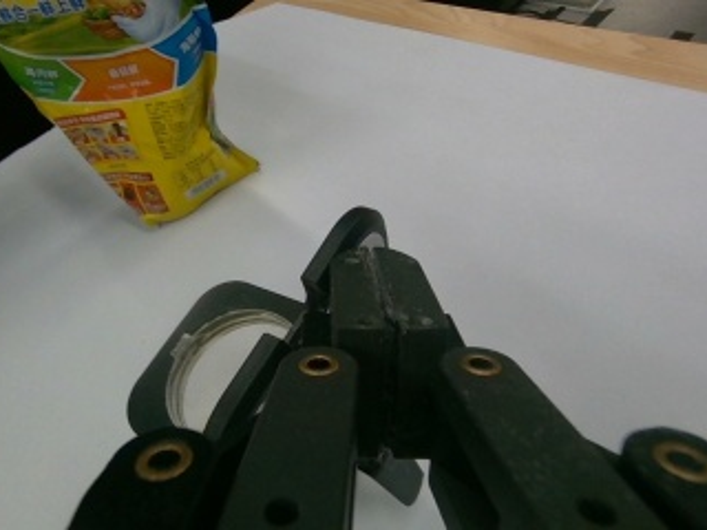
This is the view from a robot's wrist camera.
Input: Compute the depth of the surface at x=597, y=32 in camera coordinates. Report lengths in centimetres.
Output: 42.1
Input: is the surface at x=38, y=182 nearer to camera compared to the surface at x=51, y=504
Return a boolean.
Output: false
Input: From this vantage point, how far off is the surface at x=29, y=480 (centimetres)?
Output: 26.3
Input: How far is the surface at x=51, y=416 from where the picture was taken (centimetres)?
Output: 28.5
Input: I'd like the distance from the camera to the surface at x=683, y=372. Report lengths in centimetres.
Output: 22.3
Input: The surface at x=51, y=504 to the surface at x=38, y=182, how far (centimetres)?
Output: 31.2
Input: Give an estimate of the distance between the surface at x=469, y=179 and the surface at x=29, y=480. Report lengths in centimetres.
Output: 32.2
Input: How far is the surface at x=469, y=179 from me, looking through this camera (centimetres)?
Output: 32.3
